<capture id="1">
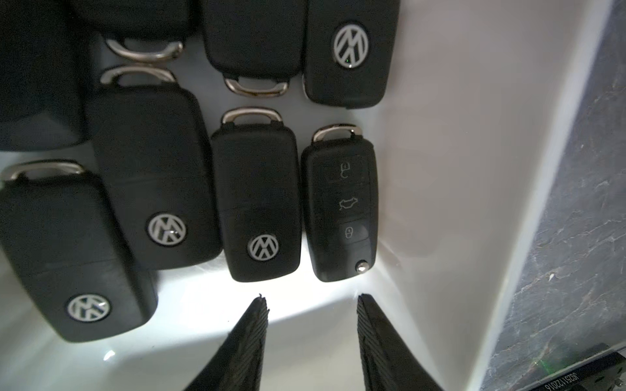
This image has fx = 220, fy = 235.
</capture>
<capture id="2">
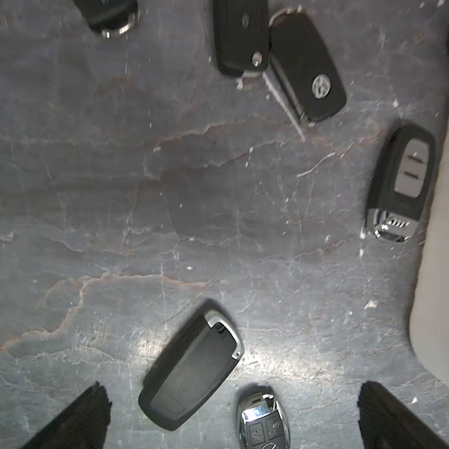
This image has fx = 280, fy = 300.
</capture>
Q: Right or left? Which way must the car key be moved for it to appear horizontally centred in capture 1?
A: right
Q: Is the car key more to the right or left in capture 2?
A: right
